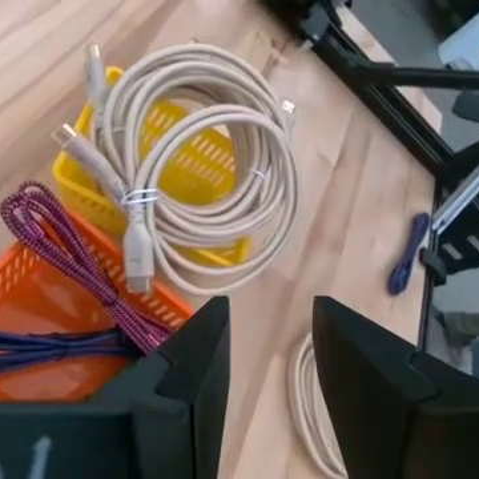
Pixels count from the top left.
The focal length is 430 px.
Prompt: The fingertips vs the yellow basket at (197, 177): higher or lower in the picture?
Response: Lower

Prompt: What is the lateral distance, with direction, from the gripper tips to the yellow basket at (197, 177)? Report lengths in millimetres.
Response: 46 millimetres to the left

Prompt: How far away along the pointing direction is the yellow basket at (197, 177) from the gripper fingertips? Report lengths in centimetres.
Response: 30.4 centimetres

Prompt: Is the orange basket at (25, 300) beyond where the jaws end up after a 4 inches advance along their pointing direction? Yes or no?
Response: Yes

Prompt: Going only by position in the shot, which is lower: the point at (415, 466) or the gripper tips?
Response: The point at (415, 466)

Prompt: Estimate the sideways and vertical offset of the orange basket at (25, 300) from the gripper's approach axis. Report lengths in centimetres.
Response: 15.1 centimetres to the left, then 7.8 centimetres down

